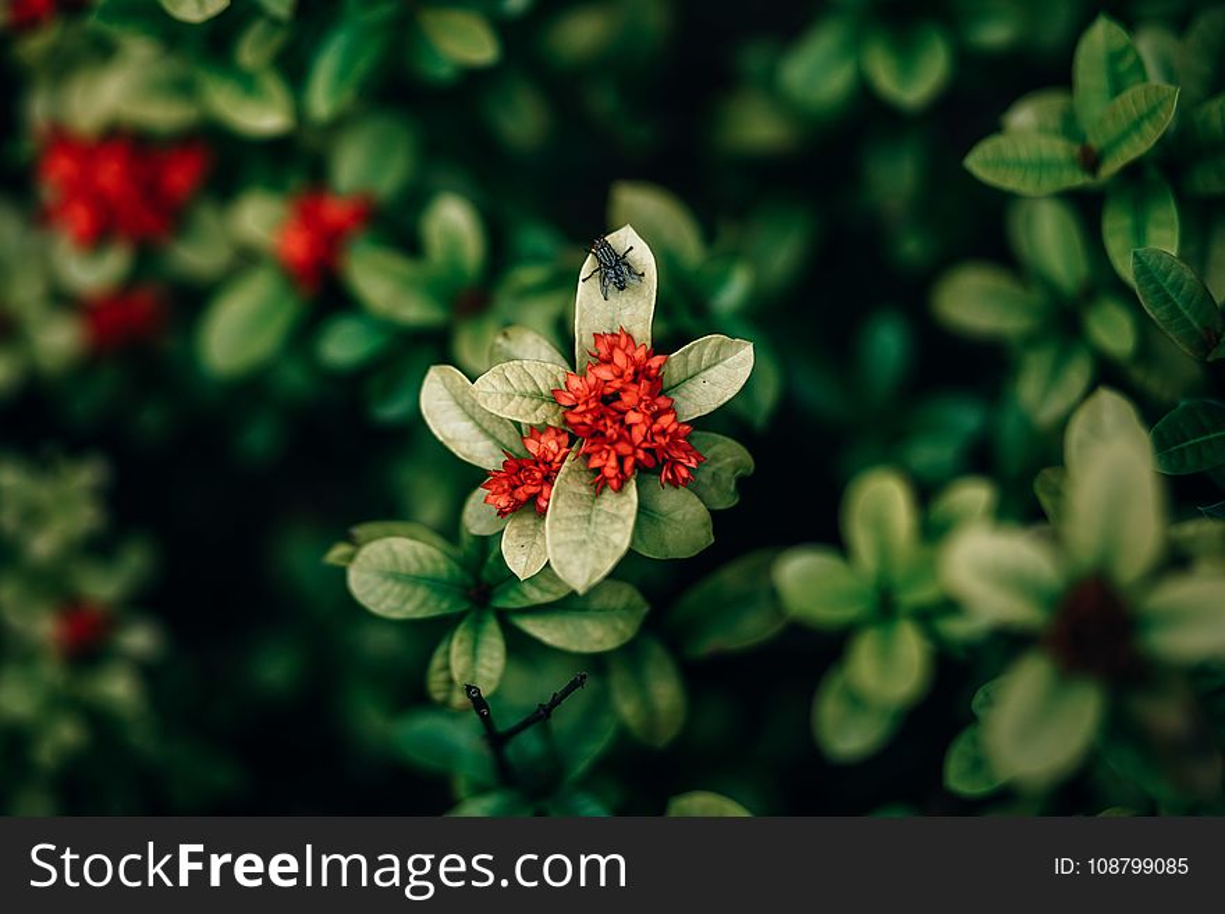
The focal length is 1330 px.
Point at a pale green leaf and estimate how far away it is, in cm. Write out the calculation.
Pixel: (585, 619)
Endpoints: (511, 623), (647, 608)
Size in the image = sqrt((647 - 511)**2 + (623 - 608)**2) = 137 px
Actual size ~ 2.7 cm
Distance from the camera = focal length * actual size / size in the image = 1330 * 2.7 / 137 = 26.2 cm
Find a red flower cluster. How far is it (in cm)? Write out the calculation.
Pixel: (117, 185)
Endpoints: (43, 188), (202, 180)
Size in the image = sqrt((202 - 43)**2 + (188 - 180)**2) = 159 px
Actual size ~ 4.3 cm
Distance from the camera = focal length * actual size / size in the image = 1330 * 4.3 / 159 = 36.0 cm
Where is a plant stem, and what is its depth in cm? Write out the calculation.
Pixel: (518, 728)
Endpoints: (487, 742), (586, 675)
Size in the image = sqrt((586 - 487)**2 + (742 - 675)**2) = 120 px
Actual size ~ 2.3 cm
Distance from the camera = focal length * actual size / size in the image = 1330 * 2.3 / 120 = 25.5 cm
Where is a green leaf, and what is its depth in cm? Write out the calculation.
Pixel: (1114, 512)
Endpoints: (1114, 580), (1117, 438)
Size in the image = sqrt((1117 - 1114)**2 + (580 - 438)**2) = 142 px
Actual size ~ 2.1 cm
Distance from the camera = focal length * actual size / size in the image = 1330 * 2.1 / 142 = 19.7 cm
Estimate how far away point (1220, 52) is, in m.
0.28
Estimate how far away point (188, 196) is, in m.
0.37
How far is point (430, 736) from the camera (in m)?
0.29
